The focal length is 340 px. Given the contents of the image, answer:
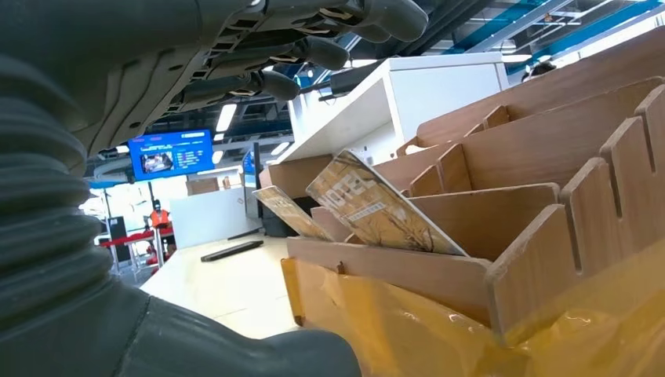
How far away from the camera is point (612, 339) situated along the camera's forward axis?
3.47 inches

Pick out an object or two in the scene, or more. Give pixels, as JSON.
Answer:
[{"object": "wooden organizer", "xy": [510, 213]}]

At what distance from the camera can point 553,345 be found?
0.078m

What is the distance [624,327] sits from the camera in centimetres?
9.1

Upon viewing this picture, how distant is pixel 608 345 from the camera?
3.42 inches
